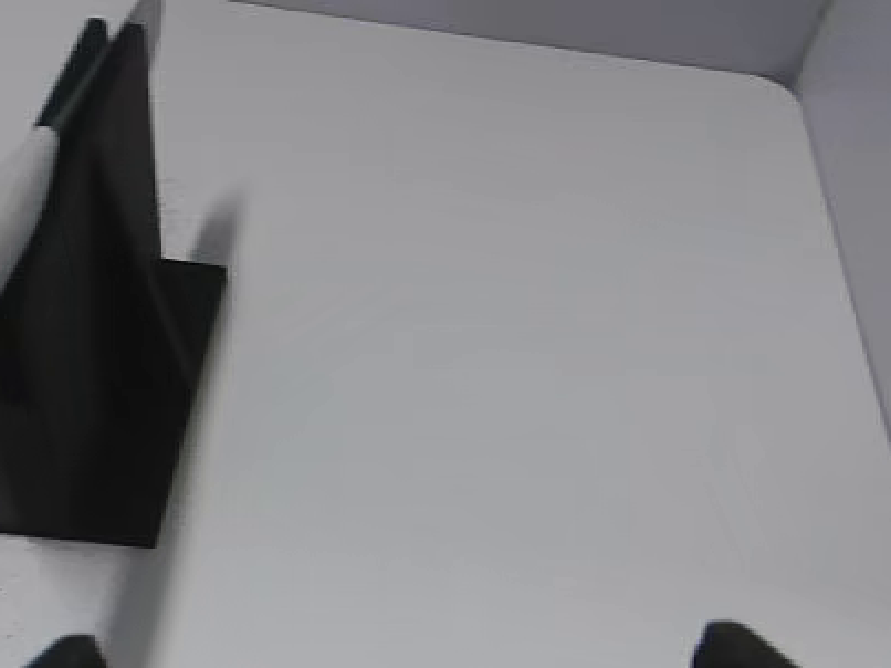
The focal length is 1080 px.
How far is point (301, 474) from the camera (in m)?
0.433
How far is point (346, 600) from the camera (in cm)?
40.0
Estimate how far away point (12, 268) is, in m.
0.308
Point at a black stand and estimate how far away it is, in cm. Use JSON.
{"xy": [91, 352], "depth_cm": 39.0}
